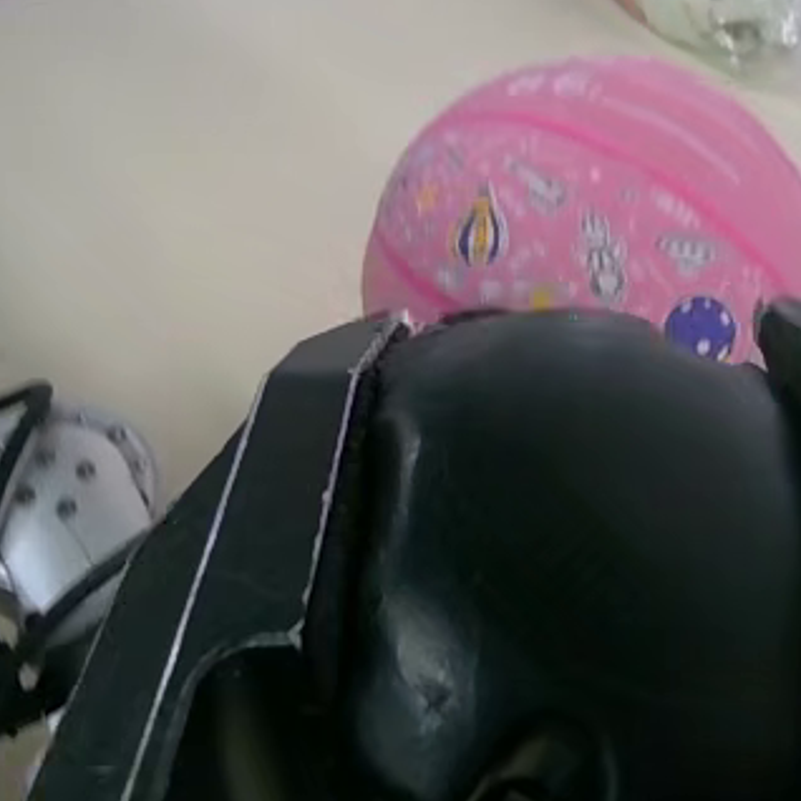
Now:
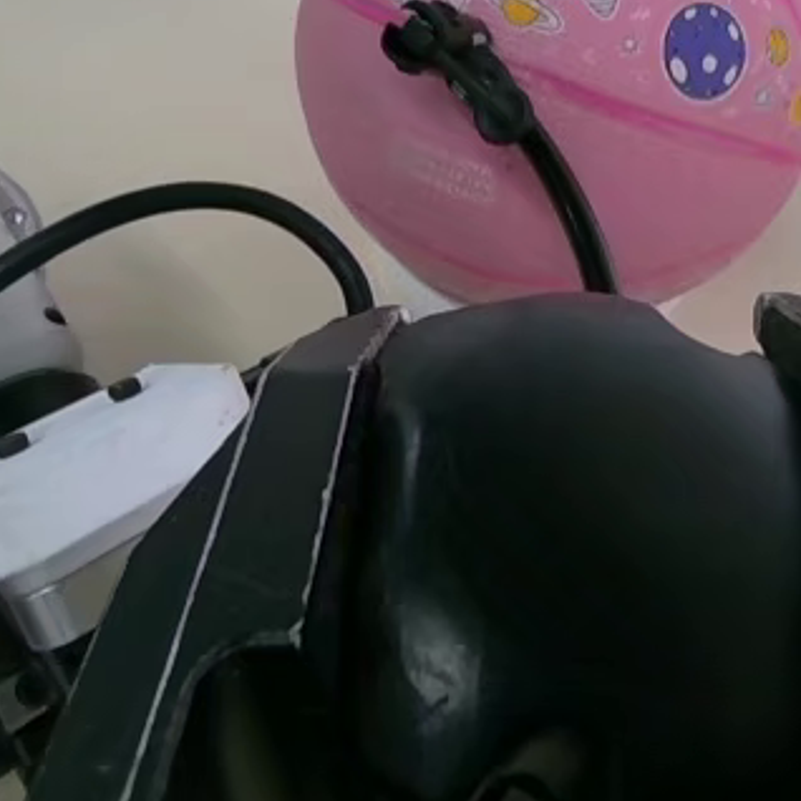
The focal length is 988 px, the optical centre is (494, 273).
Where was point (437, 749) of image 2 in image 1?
on the gripper
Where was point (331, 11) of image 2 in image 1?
[389, 274]
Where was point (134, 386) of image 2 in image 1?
hidden
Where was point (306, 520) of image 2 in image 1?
on the gripper
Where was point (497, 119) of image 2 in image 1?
hidden
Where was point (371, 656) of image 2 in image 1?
on the gripper
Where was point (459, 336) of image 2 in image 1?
on the gripper
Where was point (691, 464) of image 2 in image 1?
on the gripper
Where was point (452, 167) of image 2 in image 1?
hidden
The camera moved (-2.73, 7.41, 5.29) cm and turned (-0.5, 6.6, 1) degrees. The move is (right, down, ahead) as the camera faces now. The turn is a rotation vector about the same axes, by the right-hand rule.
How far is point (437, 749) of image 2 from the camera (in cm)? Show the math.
In image 1: it moves with the camera, so can't triangulate
Estimated depth ≈ 6.0 cm
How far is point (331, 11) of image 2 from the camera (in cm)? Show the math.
In image 1: (389, 274)
Lens distortion: small
Without the rotation = (389, 274) rotated by (0.5, -6.6, -1) degrees = (272, 268)
Parallax in y = 268 − 11 = 257 px
Pixels from centre = 268 − 273 = -5 px
Depth = (focal length × move down − pixels from centre × move ahead) ÷ parallax = (988 × 7.41 − (-5) × 5.29) ÷ 257 = (7321.08 − (-26.45)) ÷ 257 = 7347.53 ÷ 257 = 28.6 cm
